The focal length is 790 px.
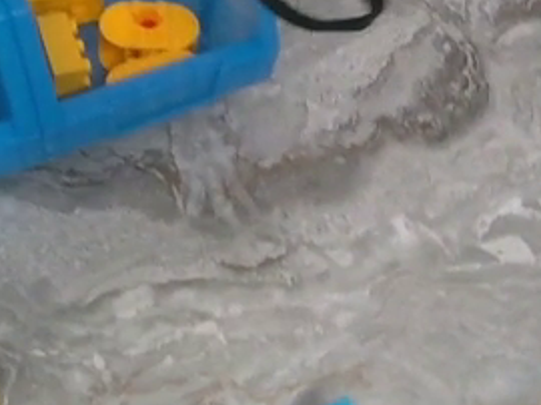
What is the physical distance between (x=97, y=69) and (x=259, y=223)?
5.69 inches

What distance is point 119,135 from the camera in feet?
1.515

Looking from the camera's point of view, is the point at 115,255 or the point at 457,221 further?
the point at 457,221

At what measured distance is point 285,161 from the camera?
50.3 centimetres

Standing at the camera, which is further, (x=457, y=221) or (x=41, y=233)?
(x=457, y=221)

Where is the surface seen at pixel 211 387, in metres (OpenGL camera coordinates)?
(-0.031, -0.096, -0.425)

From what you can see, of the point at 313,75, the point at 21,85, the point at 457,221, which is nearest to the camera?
the point at 21,85

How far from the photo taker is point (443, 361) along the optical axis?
0.457 metres

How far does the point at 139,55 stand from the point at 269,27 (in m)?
0.085

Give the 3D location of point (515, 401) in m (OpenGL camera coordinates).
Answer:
(0.136, -0.109, -0.453)

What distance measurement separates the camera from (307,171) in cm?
50.1

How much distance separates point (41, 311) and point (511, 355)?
0.871 ft

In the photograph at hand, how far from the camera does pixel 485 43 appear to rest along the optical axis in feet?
1.928

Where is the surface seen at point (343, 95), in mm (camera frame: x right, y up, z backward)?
(50, 74, -538)

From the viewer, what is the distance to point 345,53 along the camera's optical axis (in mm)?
558

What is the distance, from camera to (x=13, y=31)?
384 millimetres

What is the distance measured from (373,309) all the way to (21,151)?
0.217 meters

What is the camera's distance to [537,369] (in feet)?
1.524

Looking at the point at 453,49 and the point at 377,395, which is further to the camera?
the point at 453,49

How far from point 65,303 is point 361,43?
0.279m

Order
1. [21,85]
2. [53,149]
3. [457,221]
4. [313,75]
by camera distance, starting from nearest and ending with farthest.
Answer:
[21,85], [53,149], [457,221], [313,75]

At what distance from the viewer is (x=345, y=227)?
0.488m

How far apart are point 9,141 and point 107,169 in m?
0.077
